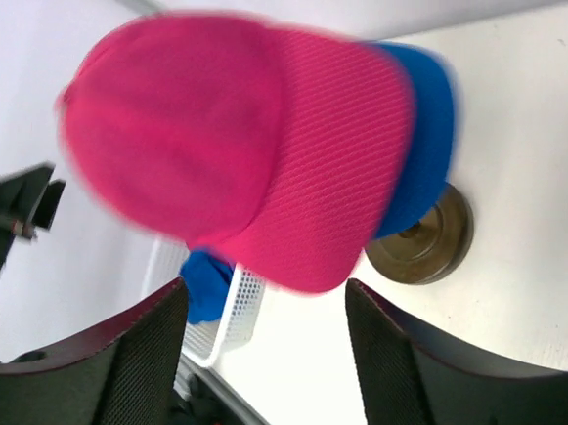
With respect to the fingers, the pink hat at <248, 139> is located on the left.
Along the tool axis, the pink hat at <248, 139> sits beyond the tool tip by 10.9 cm.
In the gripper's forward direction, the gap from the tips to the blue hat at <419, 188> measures 10.1 cm.
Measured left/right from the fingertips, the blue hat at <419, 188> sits 9.8 cm right.
